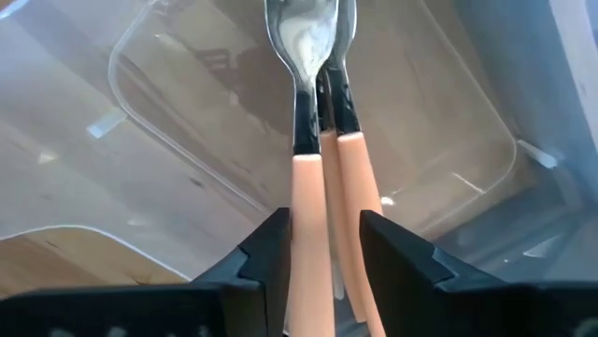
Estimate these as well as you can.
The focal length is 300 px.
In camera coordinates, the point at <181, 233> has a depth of 174 mm.
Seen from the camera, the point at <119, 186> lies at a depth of 157 mm.
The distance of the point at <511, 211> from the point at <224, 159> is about 167 mm.
